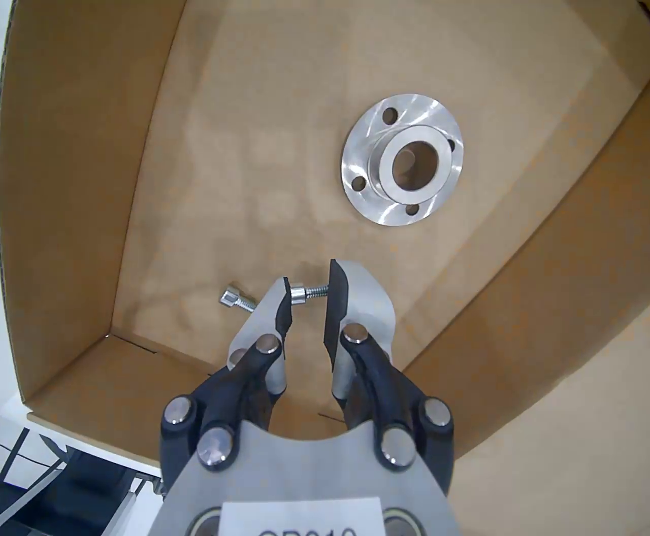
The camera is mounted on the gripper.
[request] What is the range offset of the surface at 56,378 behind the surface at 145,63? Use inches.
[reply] 1.7 inches
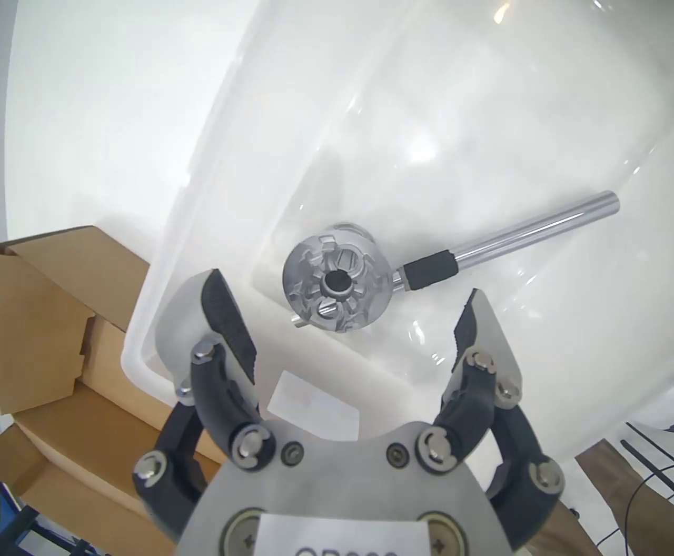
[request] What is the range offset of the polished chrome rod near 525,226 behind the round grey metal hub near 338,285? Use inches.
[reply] 1.1 inches
